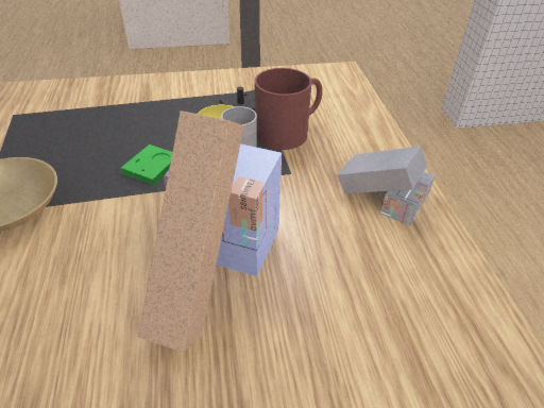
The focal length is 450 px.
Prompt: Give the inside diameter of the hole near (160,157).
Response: About 0.027 metres.

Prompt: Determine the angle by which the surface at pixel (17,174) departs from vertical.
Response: About 48°.

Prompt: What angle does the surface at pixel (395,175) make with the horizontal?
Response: About 90°.

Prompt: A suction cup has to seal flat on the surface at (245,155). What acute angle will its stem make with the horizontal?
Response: About 90°.

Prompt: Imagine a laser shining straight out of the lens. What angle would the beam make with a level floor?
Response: About 43°.

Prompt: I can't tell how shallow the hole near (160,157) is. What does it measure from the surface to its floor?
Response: About 0.003 metres.

